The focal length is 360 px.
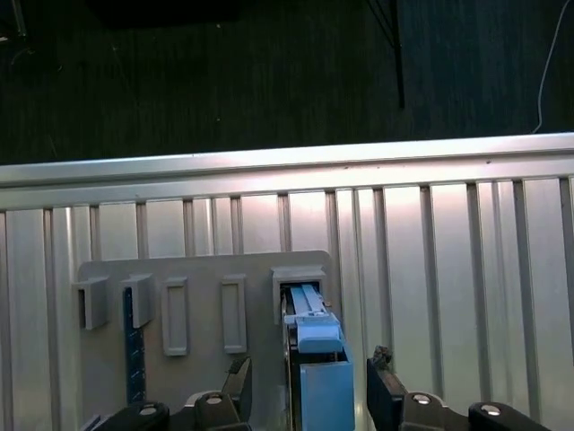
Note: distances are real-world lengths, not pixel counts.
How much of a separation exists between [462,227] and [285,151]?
0.527ft

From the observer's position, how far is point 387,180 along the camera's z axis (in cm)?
29.6

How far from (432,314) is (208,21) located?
1.163 m

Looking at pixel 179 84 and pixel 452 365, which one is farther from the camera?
pixel 179 84

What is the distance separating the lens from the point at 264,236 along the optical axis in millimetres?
293

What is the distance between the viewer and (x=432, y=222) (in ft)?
0.971

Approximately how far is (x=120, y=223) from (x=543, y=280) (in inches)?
13.97

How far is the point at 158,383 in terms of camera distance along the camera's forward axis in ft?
0.918

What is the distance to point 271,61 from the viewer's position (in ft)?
3.698

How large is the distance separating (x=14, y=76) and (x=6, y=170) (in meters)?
1.127

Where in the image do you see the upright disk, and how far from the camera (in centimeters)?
(323, 395), 13.5 centimeters

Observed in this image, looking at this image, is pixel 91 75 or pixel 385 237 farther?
pixel 91 75

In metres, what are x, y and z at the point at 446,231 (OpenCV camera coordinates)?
(0.133, 0.010, 0.295)

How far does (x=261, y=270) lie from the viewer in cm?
28.4

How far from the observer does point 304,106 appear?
3.680 feet

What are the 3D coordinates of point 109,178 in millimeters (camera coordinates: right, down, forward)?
(-148, -34, 294)

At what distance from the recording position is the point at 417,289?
0.293 metres
